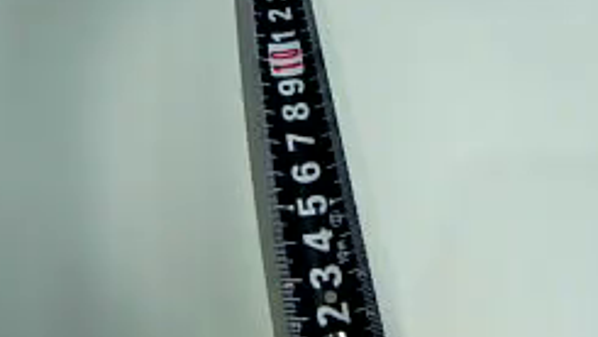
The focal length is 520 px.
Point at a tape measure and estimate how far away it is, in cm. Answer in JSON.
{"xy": [316, 255], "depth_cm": 13.4}
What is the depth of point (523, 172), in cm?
15.3
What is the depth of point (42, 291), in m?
0.138
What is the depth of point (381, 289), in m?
0.137
